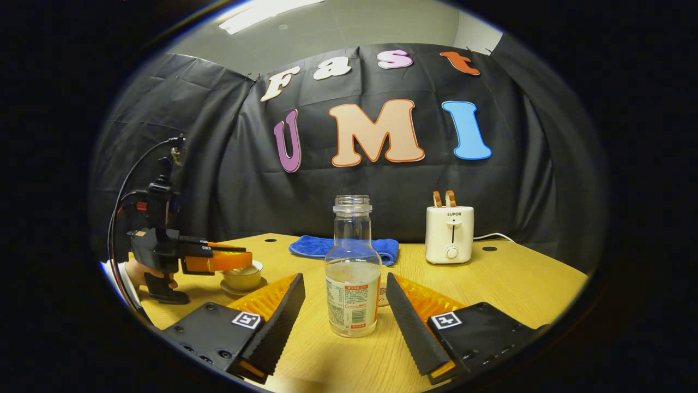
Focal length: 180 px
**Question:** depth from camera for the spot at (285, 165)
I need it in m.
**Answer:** 0.816 meters.

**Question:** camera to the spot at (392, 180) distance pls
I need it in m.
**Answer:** 0.633 meters.

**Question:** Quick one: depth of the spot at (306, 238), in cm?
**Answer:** 64.7 centimeters.

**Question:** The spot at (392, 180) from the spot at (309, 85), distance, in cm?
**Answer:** 79.4 centimeters.

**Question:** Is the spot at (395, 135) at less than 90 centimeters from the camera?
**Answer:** Yep.

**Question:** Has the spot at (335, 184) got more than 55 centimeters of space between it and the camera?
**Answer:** Yep.

